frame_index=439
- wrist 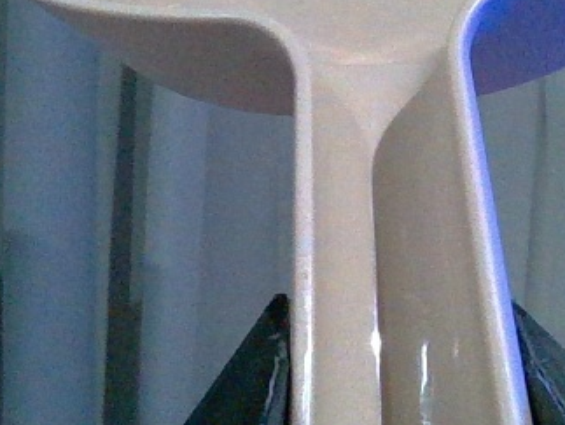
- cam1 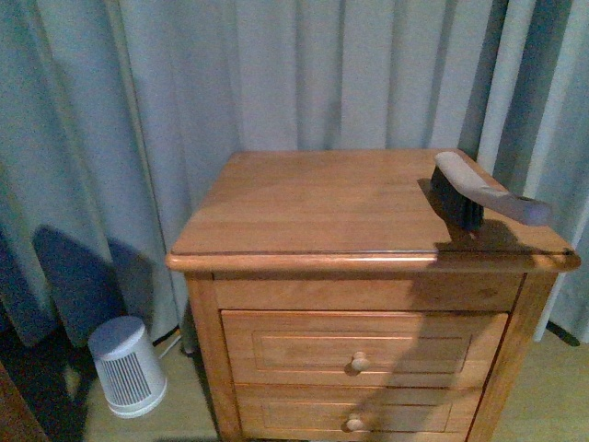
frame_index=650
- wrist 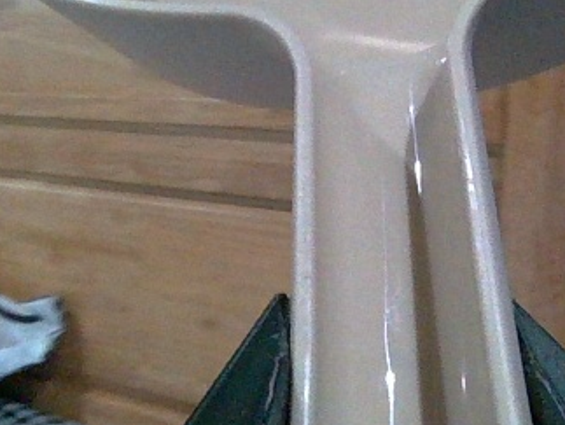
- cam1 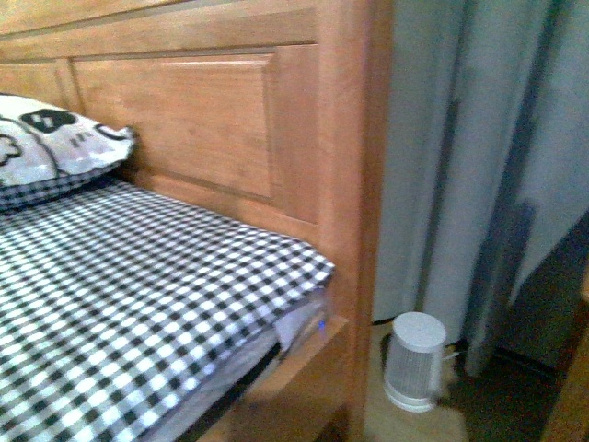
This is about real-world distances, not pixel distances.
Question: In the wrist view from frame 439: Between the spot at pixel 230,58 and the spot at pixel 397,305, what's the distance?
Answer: 5.2 cm

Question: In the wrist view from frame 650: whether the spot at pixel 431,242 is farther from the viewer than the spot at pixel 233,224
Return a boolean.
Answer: False

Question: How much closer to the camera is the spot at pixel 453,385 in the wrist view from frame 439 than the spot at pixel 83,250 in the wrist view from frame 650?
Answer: 62.2 cm

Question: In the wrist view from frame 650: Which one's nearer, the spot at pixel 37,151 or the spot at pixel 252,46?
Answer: The spot at pixel 252,46

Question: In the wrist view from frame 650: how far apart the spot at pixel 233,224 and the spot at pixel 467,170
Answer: 56.5 cm

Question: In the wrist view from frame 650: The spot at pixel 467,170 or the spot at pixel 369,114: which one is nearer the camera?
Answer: The spot at pixel 467,170

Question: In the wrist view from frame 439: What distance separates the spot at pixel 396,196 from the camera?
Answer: 10.9 cm

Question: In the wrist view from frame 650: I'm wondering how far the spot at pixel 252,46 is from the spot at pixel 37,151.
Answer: 63.8 cm

